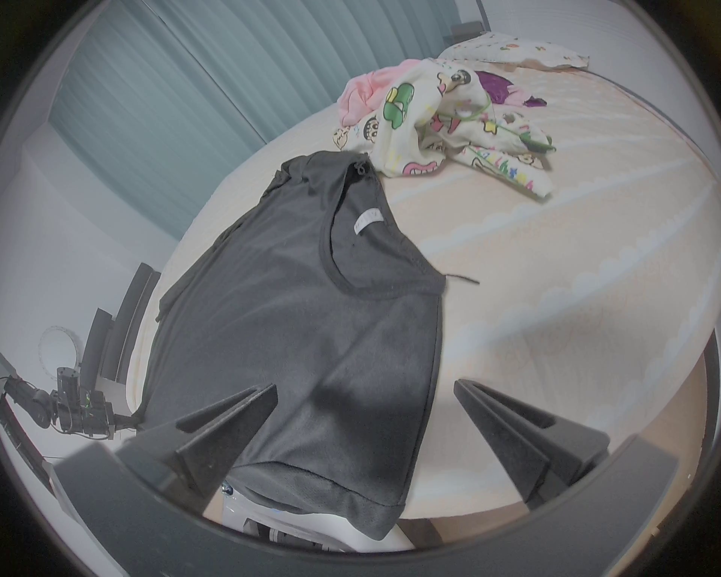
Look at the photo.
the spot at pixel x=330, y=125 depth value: 484 millimeters
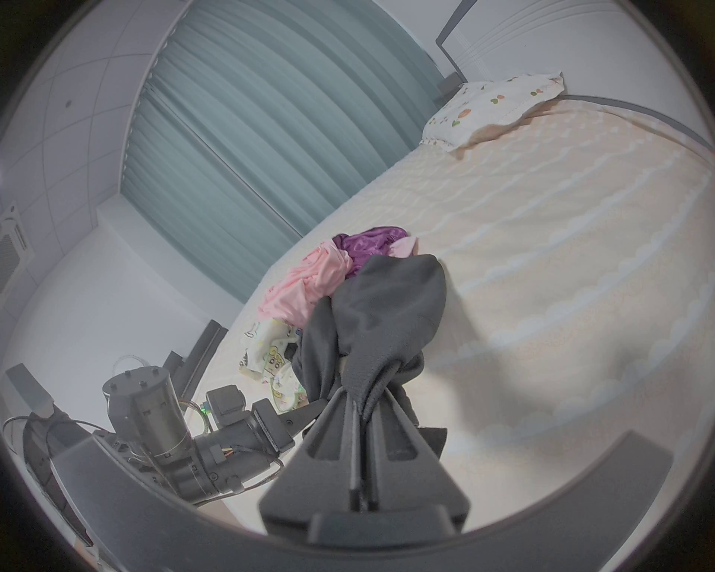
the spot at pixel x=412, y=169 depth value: 665 millimeters
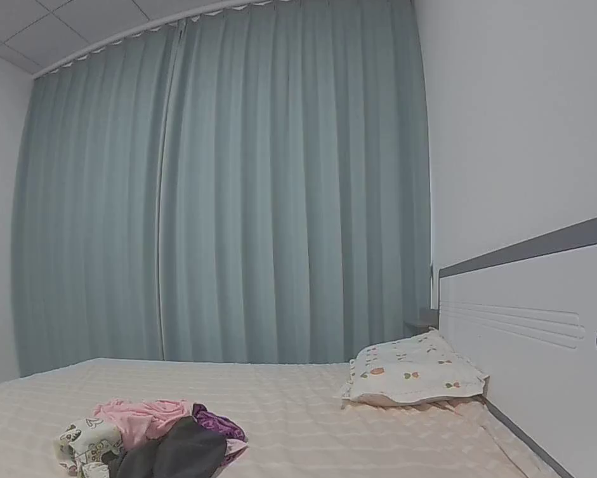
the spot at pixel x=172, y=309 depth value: 2082 millimeters
